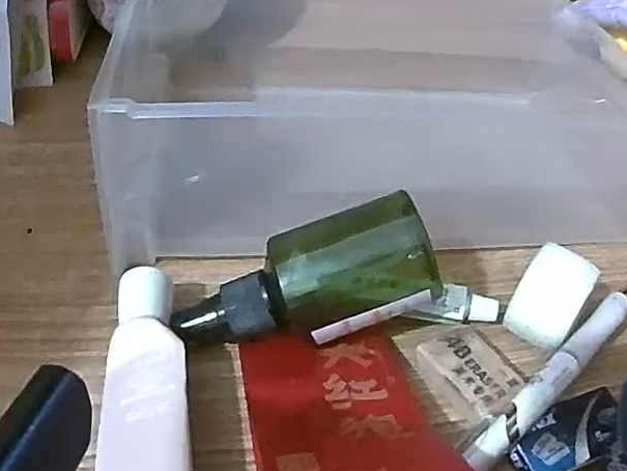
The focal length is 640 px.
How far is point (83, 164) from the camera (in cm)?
30.0
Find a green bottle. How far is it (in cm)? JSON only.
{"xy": [352, 261], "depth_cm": 20.7}
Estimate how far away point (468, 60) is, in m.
0.398
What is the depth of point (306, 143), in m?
0.228
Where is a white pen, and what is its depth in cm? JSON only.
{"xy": [605, 323], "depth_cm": 22.1}
